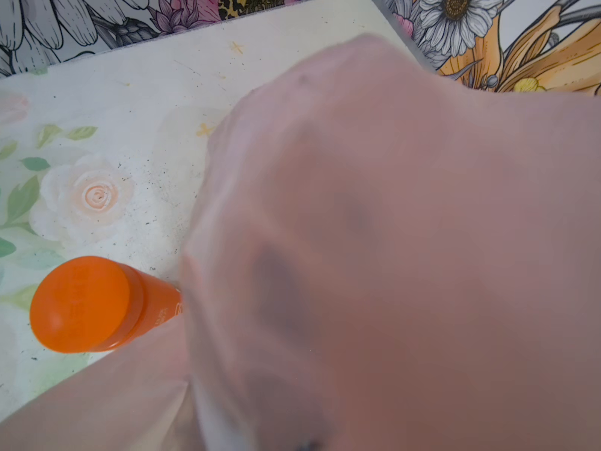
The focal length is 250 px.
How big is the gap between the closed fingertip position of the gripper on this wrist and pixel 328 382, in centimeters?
7.0

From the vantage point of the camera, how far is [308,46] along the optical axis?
383 millimetres

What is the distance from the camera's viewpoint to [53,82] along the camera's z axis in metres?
0.311

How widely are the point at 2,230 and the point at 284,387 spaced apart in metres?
0.313

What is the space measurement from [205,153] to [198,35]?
17.8 cm

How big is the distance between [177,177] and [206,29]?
219mm

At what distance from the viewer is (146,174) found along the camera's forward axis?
28.6 cm

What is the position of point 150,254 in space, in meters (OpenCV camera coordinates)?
(-0.153, 0.028, 0.258)

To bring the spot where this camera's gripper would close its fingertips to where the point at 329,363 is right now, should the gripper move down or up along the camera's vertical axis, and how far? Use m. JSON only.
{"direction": "down", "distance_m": 0.028}

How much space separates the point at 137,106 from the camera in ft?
1.030

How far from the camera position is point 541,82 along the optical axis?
314mm

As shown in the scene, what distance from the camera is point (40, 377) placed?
0.214 meters

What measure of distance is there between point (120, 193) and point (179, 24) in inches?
11.66

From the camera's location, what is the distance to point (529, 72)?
0.322 m

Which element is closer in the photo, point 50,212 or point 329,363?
point 329,363

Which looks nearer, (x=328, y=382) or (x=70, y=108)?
(x=328, y=382)

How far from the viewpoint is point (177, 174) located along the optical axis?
291mm

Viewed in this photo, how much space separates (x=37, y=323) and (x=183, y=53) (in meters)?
0.338

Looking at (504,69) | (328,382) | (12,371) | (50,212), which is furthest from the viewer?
(504,69)

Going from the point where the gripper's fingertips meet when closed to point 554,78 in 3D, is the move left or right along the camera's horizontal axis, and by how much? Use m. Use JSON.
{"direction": "right", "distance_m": 0.298}

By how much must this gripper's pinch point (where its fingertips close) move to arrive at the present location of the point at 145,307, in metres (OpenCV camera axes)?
(-0.100, -0.006, 0.070)

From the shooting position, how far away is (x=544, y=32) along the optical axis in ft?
0.977

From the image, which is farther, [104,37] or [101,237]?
[104,37]

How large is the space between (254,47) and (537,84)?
1.207ft

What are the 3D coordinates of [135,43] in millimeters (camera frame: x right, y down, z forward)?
(-253, -259, 404)

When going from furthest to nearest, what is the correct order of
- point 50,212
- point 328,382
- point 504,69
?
point 504,69 → point 50,212 → point 328,382

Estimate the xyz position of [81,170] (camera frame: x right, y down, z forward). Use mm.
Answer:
(-237, -55, 279)
